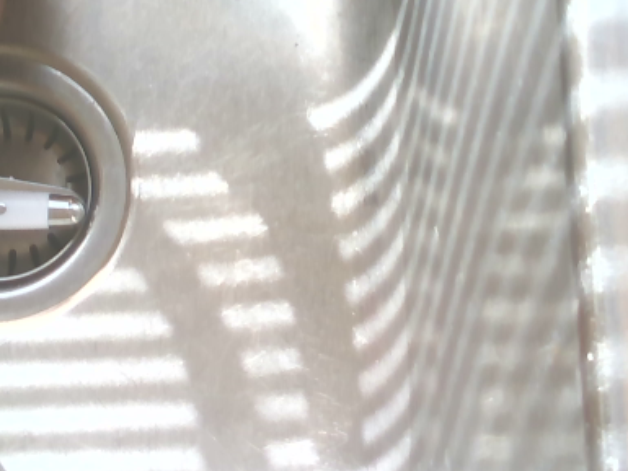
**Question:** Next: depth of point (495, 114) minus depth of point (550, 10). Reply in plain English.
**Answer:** Depth-wise, point (495, 114) exceeds point (550, 10) by 2.0 inches.

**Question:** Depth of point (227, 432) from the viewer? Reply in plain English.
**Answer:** From the lens, point (227, 432) is about 15.8 inches away.

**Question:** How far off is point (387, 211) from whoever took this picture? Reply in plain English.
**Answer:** The depth at point (387, 211) is 15.8 inches.

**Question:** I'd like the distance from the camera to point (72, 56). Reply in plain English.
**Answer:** The distance between the camera and point (72, 56) comes out to 15.6 inches.

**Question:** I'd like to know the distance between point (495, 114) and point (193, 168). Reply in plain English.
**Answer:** As the crow flies, point (495, 114) to point (193, 168) is 6.1 inches.

